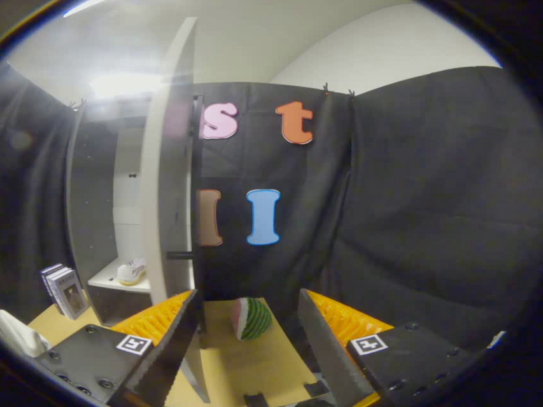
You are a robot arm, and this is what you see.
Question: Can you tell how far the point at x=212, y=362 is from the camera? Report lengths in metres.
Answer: 0.464 metres

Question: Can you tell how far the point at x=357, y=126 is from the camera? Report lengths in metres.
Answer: 0.966 metres

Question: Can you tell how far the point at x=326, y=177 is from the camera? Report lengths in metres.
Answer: 0.989 metres

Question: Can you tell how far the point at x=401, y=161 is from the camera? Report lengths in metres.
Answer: 0.745 metres

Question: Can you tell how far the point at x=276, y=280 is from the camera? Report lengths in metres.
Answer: 1.047 metres

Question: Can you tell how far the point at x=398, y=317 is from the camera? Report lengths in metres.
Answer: 0.642 metres

